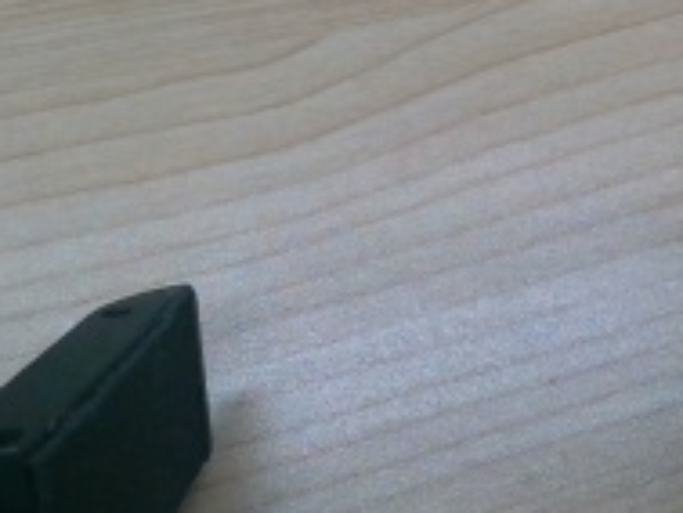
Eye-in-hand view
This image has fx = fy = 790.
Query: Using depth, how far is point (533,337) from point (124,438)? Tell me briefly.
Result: Approximately 7.8 centimetres.
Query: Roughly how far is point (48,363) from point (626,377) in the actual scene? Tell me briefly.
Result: Looks like 9.3 centimetres.
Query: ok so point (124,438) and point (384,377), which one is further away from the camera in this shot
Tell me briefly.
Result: I think point (384,377).
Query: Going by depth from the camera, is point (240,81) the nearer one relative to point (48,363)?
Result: no
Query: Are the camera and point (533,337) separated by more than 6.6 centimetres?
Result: yes
